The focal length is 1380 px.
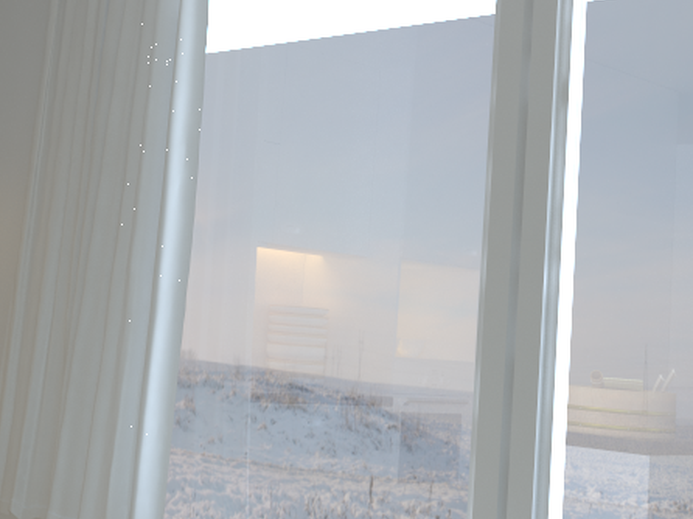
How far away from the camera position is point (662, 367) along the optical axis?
2791 millimetres

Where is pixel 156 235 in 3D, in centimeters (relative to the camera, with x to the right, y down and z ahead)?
(-51, -7, 368)

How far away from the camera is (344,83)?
136 inches

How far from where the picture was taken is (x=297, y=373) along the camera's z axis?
137 inches

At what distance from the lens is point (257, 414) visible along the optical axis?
11.7ft

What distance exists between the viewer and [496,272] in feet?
9.99

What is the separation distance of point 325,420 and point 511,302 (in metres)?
0.63

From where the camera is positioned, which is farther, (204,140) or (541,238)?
(204,140)

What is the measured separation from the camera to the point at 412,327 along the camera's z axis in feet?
10.6

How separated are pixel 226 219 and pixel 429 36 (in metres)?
0.80

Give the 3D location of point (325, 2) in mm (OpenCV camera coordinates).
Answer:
(-54, -666, 3523)

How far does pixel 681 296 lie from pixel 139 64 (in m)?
1.67

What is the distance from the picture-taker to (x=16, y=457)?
3940 millimetres

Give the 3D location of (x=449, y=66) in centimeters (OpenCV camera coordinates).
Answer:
(24, -46, 323)

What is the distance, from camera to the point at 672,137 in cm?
282

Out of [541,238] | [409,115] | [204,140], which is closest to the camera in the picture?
[541,238]

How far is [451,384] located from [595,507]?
1.46 ft

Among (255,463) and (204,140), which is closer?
(255,463)

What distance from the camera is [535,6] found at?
303cm

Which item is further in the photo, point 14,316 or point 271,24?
point 14,316

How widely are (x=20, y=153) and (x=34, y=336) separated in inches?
25.6

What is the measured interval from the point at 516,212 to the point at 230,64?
3.55 feet

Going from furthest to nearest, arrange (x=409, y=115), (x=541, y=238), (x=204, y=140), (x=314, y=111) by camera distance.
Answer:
(x=204, y=140) → (x=314, y=111) → (x=409, y=115) → (x=541, y=238)
